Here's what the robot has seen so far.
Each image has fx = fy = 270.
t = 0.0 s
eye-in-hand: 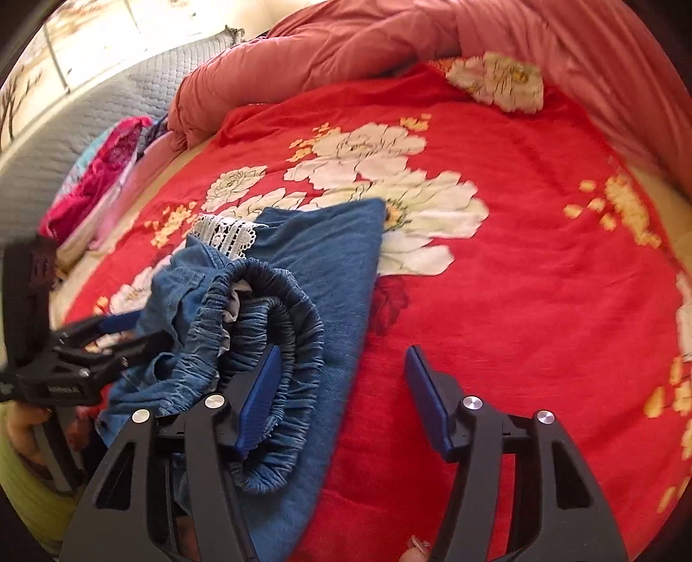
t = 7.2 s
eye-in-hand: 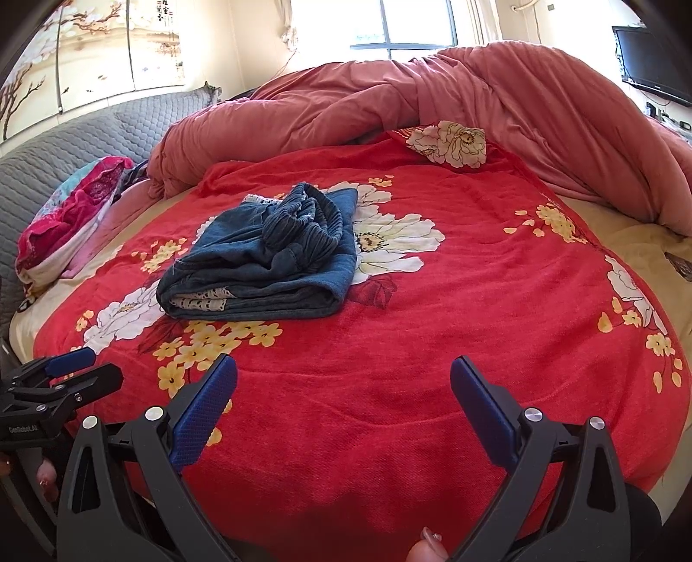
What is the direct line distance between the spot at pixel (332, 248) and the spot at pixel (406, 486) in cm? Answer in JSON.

{"estimate_cm": 18.0}

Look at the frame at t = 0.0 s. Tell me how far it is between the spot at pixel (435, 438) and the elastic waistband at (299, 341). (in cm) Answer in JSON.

{"estimate_cm": 7.5}

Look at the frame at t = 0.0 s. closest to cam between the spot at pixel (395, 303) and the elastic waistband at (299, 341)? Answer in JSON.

{"estimate": "elastic waistband at (299, 341)"}

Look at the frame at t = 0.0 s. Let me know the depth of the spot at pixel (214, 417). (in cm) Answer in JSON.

{"estimate_cm": 6.5}

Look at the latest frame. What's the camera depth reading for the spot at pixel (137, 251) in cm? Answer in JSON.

{"estimate_cm": 38.8}

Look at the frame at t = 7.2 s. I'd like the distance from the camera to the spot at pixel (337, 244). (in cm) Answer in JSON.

{"estimate_cm": 22.0}

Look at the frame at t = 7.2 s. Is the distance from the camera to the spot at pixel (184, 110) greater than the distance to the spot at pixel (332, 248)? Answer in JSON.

{"estimate": true}

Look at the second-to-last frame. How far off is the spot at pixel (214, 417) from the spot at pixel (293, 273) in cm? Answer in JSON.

{"estimate_cm": 11.1}

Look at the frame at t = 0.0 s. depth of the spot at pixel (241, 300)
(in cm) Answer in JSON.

{"estimate_cm": 11.7}

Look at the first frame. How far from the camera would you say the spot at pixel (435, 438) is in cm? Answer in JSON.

{"estimate_cm": 7.1}

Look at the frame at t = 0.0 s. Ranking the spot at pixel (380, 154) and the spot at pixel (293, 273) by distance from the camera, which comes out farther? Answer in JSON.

{"estimate": "spot at pixel (380, 154)"}

